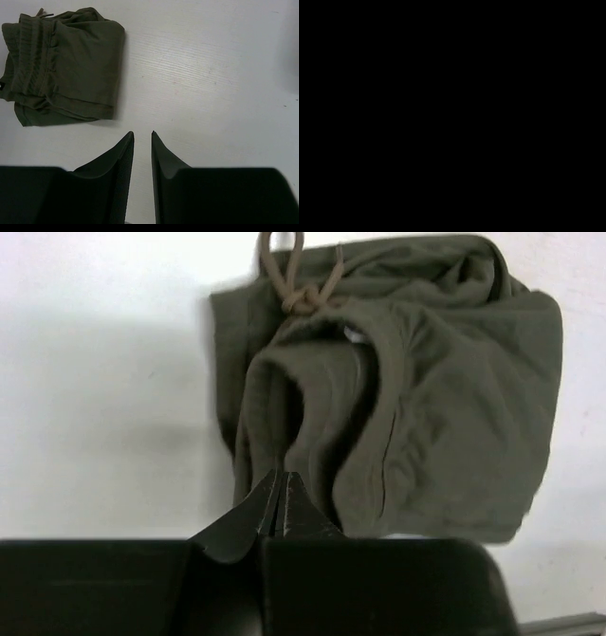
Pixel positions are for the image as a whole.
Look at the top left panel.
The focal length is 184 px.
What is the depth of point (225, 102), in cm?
34.5
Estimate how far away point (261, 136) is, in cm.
33.3
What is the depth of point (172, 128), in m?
0.361
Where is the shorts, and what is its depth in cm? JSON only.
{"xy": [61, 65], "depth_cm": 34.0}
